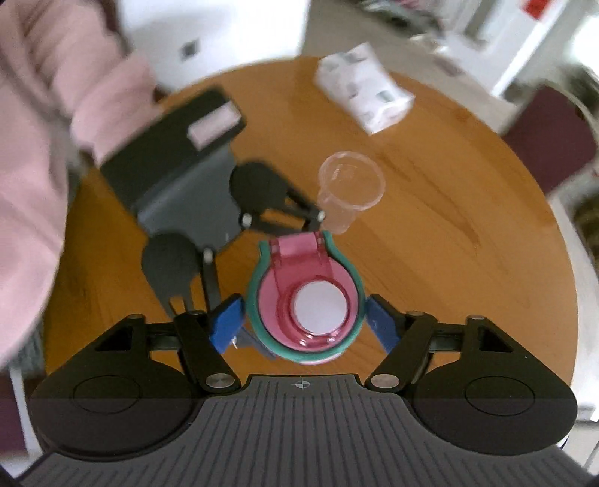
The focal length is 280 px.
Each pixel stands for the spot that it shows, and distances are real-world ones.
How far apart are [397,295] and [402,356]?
28.1cm

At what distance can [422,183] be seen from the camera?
1.367 feet

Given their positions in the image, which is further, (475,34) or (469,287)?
(475,34)

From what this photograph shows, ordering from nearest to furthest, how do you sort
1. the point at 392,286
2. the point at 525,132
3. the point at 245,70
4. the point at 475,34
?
the point at 392,286, the point at 245,70, the point at 525,132, the point at 475,34

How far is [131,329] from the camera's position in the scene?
0.077 metres

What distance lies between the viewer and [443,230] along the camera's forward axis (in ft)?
1.266

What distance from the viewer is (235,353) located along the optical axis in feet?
0.931

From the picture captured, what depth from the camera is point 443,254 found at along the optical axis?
0.370 metres

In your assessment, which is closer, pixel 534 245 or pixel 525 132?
pixel 534 245

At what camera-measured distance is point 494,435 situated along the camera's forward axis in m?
0.036

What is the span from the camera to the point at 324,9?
2138 millimetres

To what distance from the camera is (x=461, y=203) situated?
414 millimetres

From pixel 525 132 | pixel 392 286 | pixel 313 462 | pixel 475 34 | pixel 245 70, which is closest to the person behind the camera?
pixel 313 462

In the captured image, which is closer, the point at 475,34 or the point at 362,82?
the point at 362,82

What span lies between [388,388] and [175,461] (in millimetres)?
49

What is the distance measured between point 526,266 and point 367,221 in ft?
1.074

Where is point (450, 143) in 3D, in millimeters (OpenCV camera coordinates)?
(289, -203, 476)

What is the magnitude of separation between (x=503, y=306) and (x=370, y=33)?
2.655 meters

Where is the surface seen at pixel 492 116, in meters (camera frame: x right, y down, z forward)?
(1.574, -1.087, 1.774)

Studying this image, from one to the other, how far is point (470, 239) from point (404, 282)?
5.96 inches

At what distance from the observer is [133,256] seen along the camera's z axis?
307 millimetres

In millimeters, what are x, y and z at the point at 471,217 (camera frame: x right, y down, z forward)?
(279, -47, 407)

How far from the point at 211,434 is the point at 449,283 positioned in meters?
0.381
